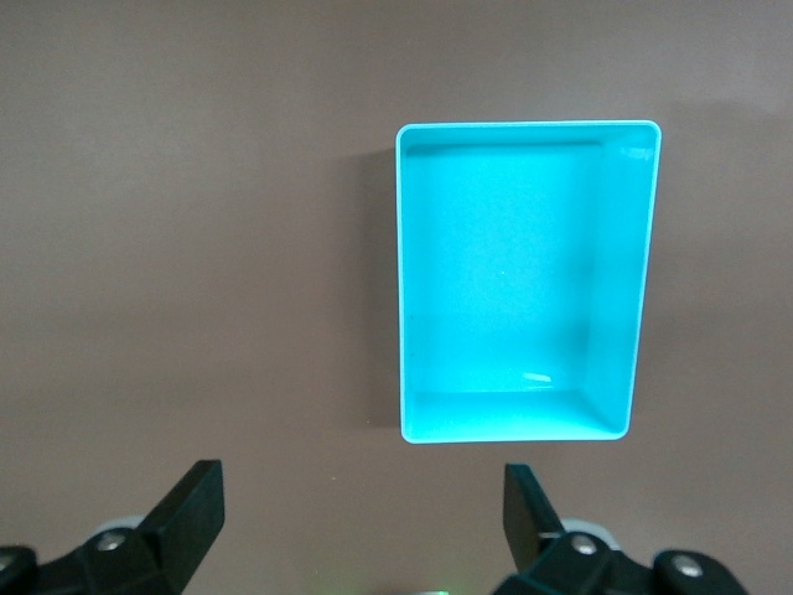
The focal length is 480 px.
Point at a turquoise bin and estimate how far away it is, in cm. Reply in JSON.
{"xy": [415, 279], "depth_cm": 56.3}
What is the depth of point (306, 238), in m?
0.55
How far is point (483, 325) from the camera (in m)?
0.57
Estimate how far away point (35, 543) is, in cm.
65.3
